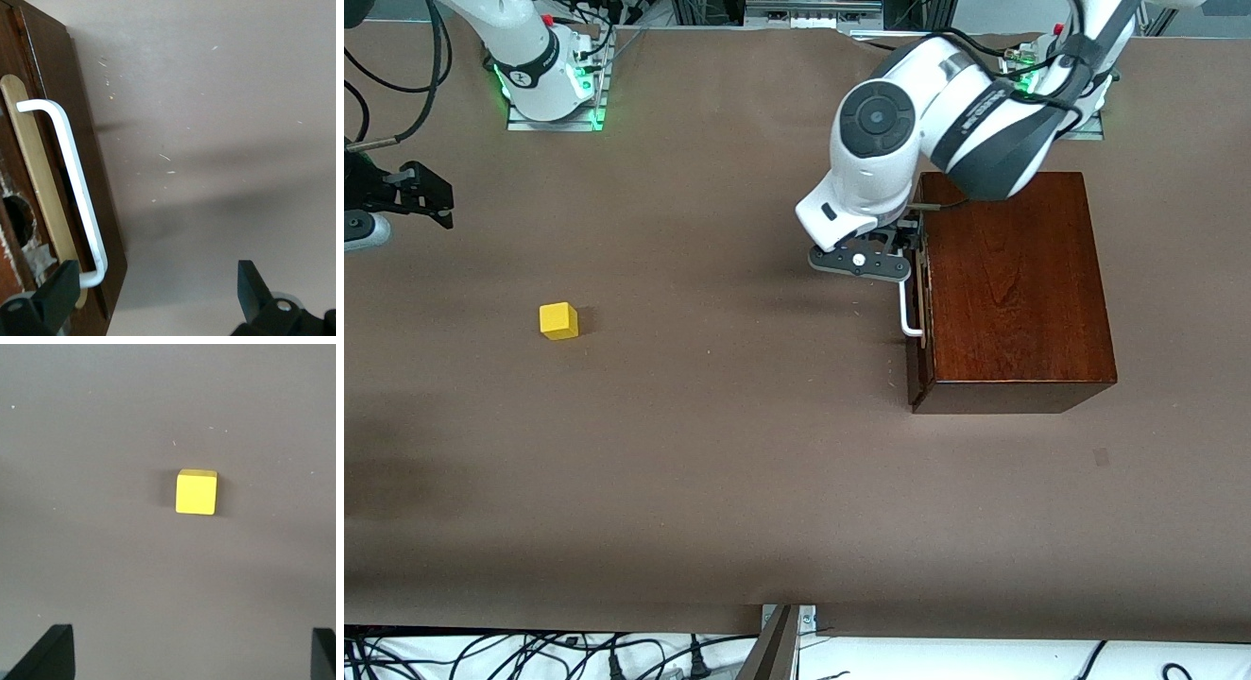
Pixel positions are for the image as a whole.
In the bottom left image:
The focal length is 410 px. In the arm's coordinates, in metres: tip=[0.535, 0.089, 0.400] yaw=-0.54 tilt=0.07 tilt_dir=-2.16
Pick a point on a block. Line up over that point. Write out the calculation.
Block: pixel (197, 492)
Spot straight below the gripper: (213, 484)
Error right in the image ≈ -0.021 m
Error up in the image ≈ -0.010 m
Image right, in the arm's axes = (cos(yaw), sin(yaw)) = (cos(-0.54), sin(-0.54)) = (0.858, -0.514)
Image up, in the arm's axes = (-sin(yaw), cos(yaw)) = (0.514, 0.858)
Move = error right * image right + error up * image up = -0.021 * (0.858, -0.514) + (-0.010) * (0.514, 0.858) = (-0.023, 0.002) m
Goal = tip + move = (0.535, 0.089) + (-0.023, 0.002) = (0.512, 0.091) m
Length of the move = sqrt((-0.023)^2 + 0.002^2) = 0.023 m
Already lined up (within 0.02 m)? 0.023 >= 0.02, so no
